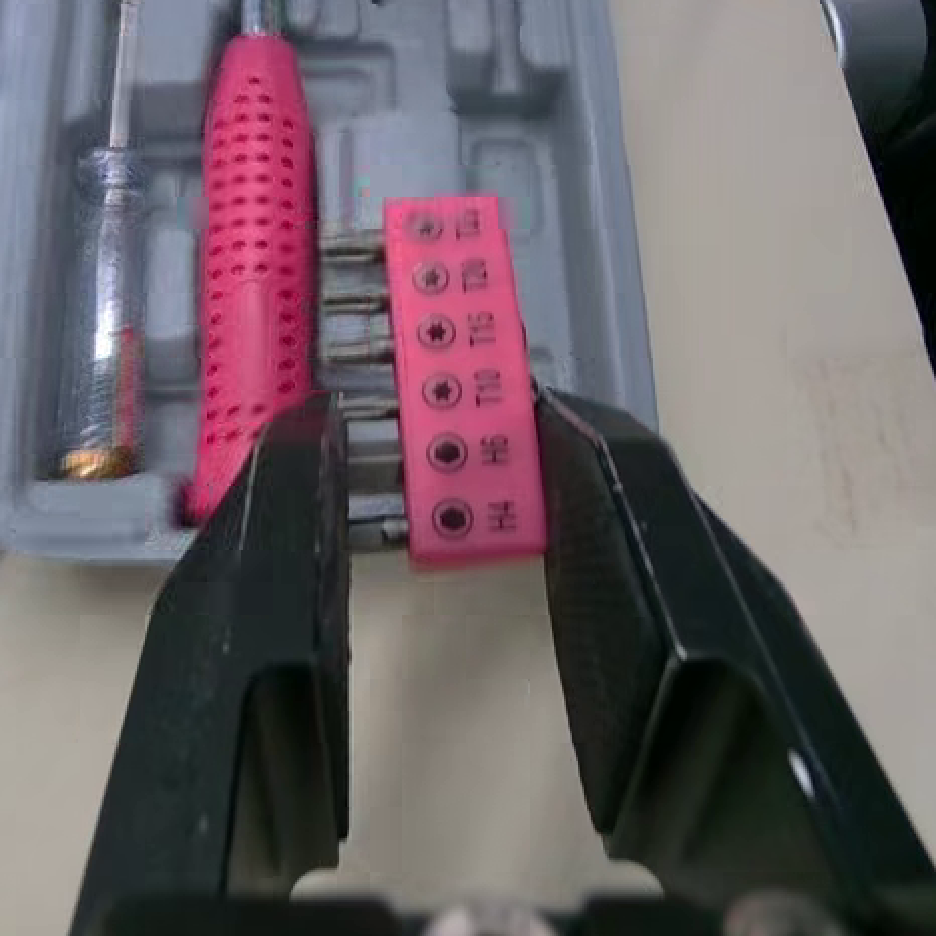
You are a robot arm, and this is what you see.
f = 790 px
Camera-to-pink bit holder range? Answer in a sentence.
From where the picture was taken, the pink bit holder is about 9.8 cm away.

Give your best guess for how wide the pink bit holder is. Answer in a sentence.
Side to side, the width of the pink bit holder is about 1.7 cm.

